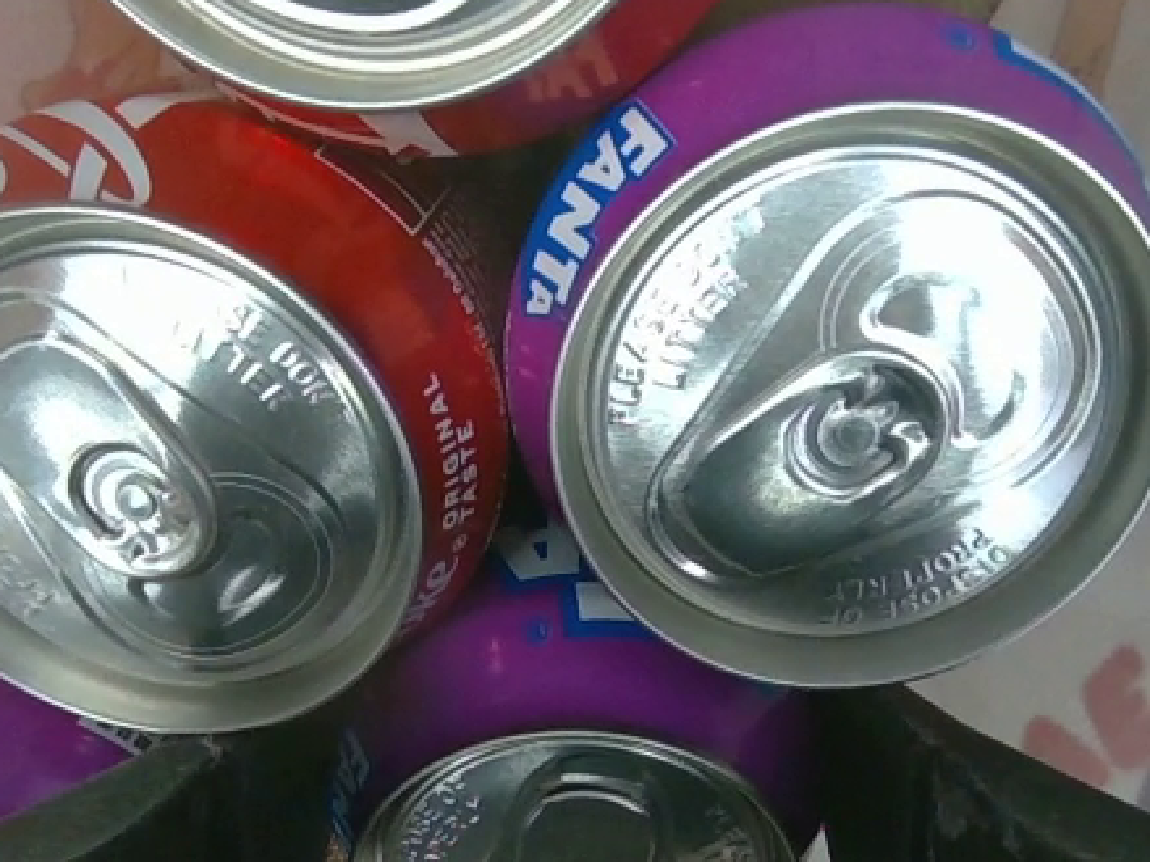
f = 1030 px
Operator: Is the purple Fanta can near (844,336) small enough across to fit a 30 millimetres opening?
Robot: No
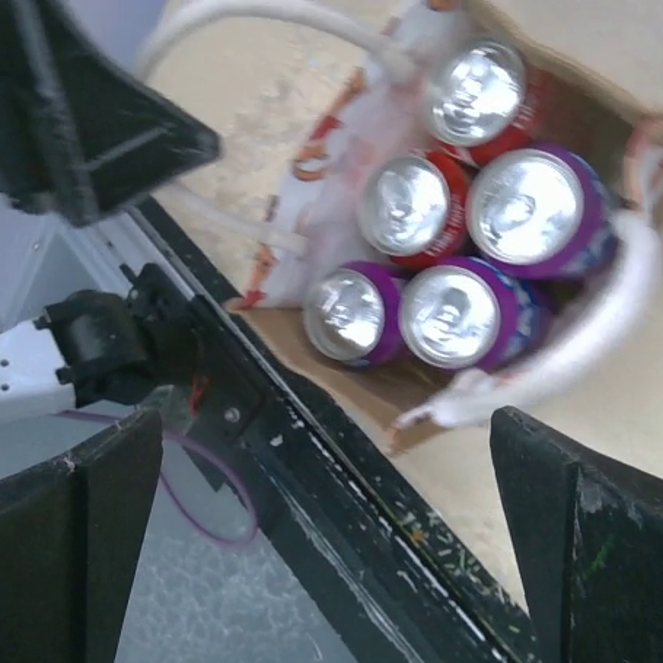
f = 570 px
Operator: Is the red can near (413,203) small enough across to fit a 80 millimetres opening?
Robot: Yes
